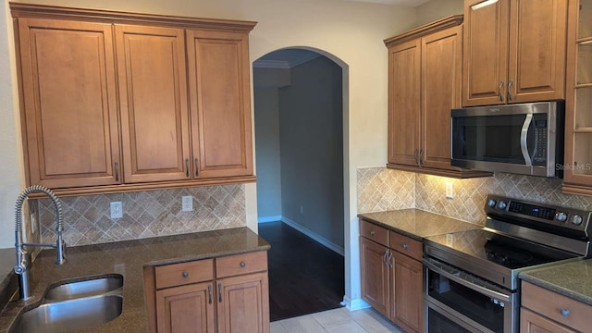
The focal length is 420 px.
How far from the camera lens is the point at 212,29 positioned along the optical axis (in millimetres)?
2752

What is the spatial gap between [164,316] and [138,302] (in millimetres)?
725

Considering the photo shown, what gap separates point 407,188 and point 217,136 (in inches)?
76.4

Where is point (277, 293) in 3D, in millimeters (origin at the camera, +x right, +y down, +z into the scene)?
(-188, 1259, 4199)

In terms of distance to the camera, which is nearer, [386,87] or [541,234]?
[541,234]

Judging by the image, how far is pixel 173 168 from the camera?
2.74 meters

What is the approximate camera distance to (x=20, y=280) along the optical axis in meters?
1.93

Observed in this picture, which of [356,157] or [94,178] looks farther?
[356,157]

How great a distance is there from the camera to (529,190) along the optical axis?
2834 mm

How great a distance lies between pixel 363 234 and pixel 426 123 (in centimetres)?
110

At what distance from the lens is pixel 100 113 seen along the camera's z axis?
8.39ft

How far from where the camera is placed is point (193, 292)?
261 cm

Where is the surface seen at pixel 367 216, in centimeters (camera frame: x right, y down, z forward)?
(61, 43, 363)

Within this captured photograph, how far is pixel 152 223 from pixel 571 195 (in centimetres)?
275

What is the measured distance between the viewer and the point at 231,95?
284cm

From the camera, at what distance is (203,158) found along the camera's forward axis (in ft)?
9.20

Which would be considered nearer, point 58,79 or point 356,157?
point 58,79

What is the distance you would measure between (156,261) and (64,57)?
1.30 meters

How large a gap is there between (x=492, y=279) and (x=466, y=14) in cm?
167

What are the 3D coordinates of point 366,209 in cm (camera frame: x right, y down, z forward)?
(63, 38, 377)

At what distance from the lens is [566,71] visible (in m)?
2.18
